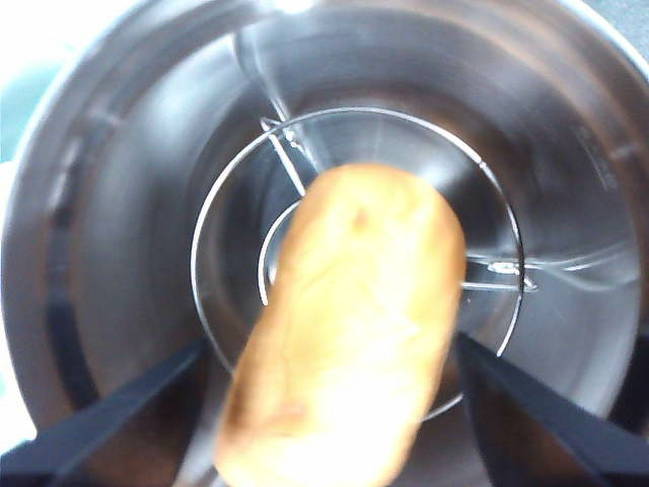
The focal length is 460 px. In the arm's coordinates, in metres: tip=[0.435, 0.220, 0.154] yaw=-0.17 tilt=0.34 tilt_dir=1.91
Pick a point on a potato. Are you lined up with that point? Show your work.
Potato: pixel (350, 324)
Spot straight below the gripper: (336, 352)
Gap right in the image ≈ 0.006 m
Gap up in the image ≈ 0.013 m
Image right, in the arm's axes = (cos(yaw), sin(yaw)) = (cos(-0.17), sin(-0.17)) = (0.986, -0.169)
Image up, in the arm's axes = (-sin(yaw), cos(yaw)) = (0.169, 0.986)
Move = gap right × image right + gap up × image up = 0.006 × (0.986, -0.169) + 0.013 × (0.169, 0.986) = (0.008, 0.012) m
Goal = tip + move = (0.435, 0.220) + (0.008, 0.012) = (0.443, 0.232) m
Distance to move = √(0.008² + 0.012²) = 0.014 m
Lined up (within 0.02 m)? 0.014 < 0.02, so yes
